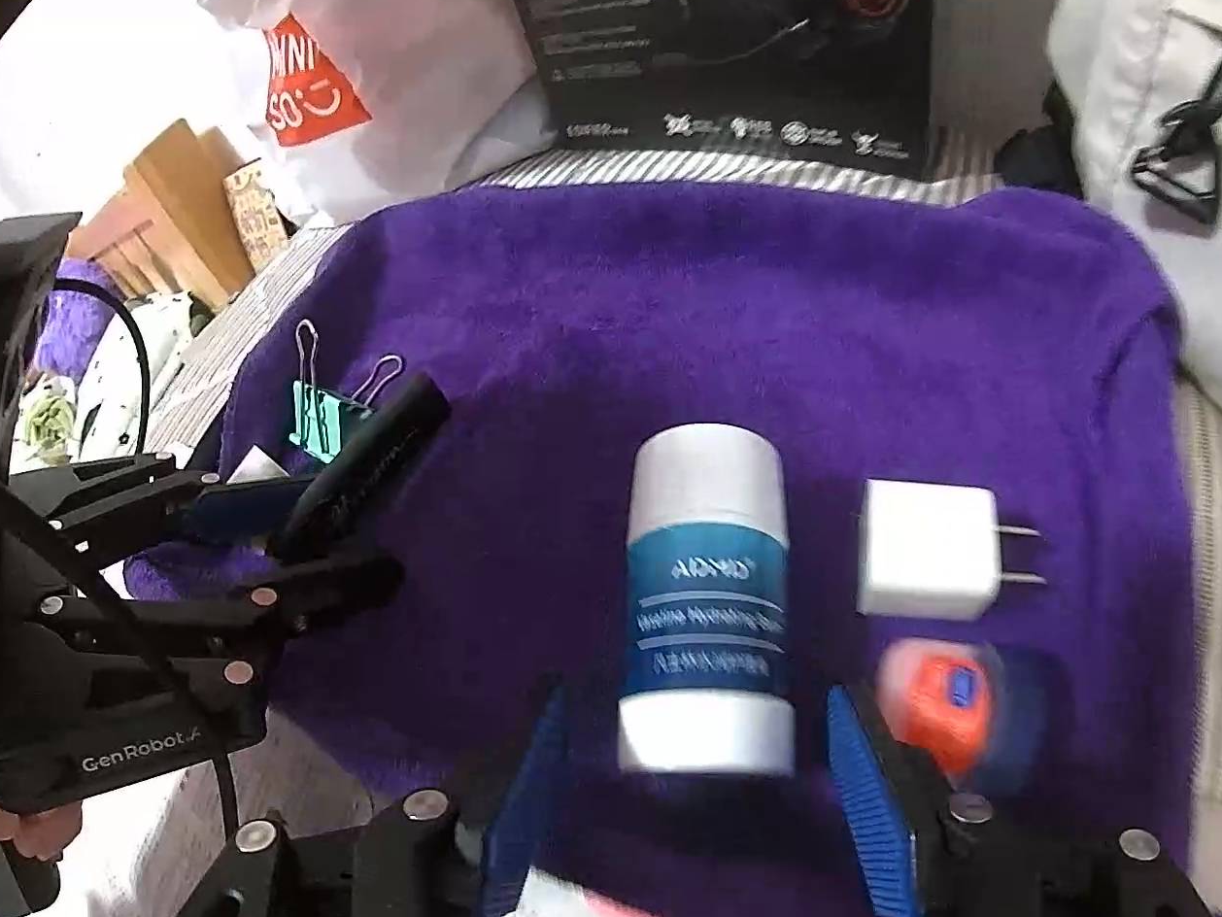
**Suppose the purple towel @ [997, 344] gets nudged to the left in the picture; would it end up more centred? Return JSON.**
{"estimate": "yes"}

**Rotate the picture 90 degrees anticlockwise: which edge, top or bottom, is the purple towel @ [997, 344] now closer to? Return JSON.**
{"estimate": "top"}

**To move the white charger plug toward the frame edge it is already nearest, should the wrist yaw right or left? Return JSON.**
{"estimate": "left"}

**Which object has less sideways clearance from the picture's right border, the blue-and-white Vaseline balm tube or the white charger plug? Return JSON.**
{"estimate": "the white charger plug"}

